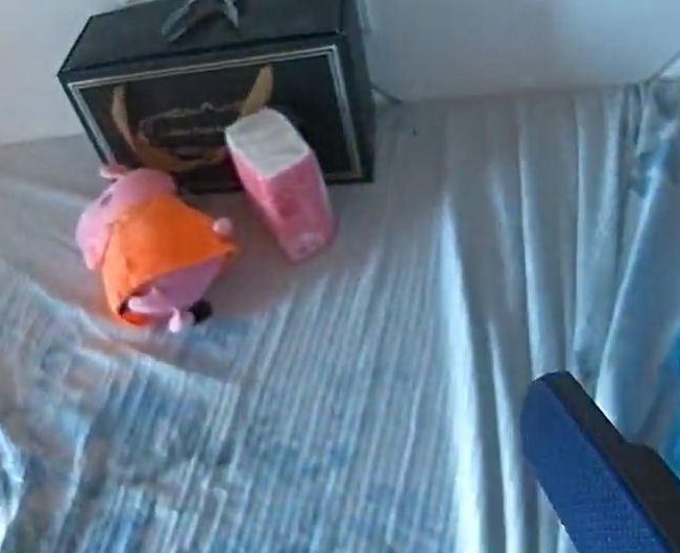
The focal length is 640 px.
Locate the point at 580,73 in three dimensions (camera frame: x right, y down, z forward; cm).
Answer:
(26.9, -21.2, 64.8)

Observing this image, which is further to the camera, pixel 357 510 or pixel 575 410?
pixel 357 510

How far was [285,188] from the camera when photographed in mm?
511

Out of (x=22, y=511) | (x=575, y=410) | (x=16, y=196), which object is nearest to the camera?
(x=575, y=410)

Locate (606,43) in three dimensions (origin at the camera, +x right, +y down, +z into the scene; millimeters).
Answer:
(292, -237, 615)

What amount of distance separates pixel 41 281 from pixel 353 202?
33.0cm

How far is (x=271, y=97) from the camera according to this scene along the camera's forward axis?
0.541m

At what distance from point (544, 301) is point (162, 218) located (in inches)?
12.76

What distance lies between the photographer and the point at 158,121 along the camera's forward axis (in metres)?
0.568

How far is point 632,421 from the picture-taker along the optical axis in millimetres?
428

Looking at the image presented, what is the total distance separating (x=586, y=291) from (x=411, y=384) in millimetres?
161

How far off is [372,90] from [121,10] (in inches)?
11.12

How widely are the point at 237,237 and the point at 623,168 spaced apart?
379 millimetres

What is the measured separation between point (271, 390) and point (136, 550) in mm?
167

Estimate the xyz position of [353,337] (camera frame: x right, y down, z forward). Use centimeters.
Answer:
(1.1, 5.0, 52.7)

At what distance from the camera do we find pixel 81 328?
1.880ft

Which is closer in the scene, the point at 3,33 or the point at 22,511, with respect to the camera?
the point at 22,511

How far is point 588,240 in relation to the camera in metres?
0.532

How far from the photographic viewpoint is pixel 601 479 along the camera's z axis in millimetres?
88

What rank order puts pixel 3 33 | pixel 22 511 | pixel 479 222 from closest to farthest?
pixel 22 511, pixel 479 222, pixel 3 33

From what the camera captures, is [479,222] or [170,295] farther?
[479,222]

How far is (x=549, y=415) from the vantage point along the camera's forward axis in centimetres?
10.6

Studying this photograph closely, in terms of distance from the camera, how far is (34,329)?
1.903ft
